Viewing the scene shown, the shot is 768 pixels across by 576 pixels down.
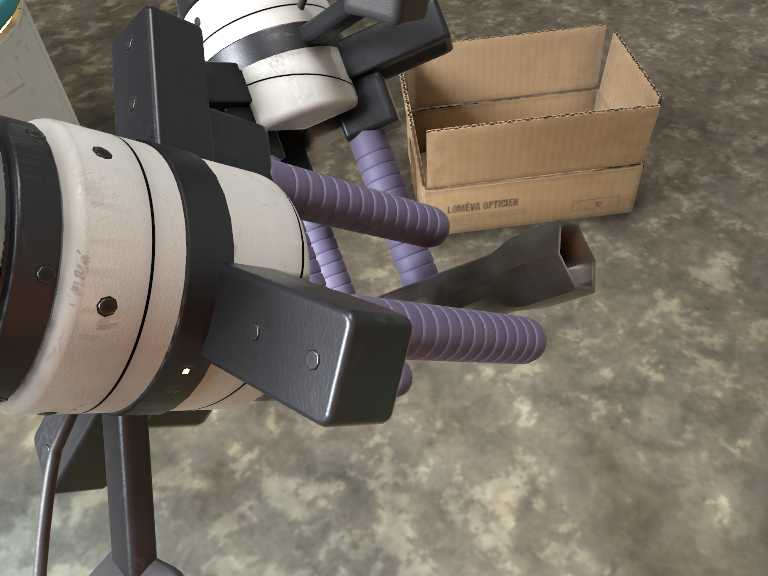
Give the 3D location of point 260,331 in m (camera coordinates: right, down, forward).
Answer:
(-0.026, 0.009, 0.145)

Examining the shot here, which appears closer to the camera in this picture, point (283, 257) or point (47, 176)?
point (47, 176)

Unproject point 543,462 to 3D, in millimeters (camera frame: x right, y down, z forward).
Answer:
(118, 129, 516)

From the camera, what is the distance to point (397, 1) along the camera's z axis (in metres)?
0.241

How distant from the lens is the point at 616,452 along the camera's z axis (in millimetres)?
518

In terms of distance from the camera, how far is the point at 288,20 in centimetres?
28.9

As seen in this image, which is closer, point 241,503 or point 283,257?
point 283,257

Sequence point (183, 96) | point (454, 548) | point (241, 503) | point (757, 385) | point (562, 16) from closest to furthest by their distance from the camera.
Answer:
point (183, 96), point (454, 548), point (241, 503), point (757, 385), point (562, 16)

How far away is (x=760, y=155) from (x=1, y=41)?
72.0cm

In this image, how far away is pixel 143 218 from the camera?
5.81 inches

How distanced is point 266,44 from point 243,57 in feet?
0.035

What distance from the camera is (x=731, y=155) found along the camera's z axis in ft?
2.443

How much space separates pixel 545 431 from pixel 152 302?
1.429ft

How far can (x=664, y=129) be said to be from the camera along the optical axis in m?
0.784

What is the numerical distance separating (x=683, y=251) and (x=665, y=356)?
5.11 inches

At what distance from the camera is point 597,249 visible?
26.09 inches

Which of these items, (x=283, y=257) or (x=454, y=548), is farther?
(x=454, y=548)

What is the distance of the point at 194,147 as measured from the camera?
7.58 inches

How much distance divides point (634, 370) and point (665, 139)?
327 mm

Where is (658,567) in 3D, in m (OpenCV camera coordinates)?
(0.180, 0.183, 0.459)

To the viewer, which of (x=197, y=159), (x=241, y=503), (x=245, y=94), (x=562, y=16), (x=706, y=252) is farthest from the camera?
(x=562, y=16)

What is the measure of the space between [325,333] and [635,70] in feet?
2.001

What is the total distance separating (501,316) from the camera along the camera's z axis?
0.231 metres
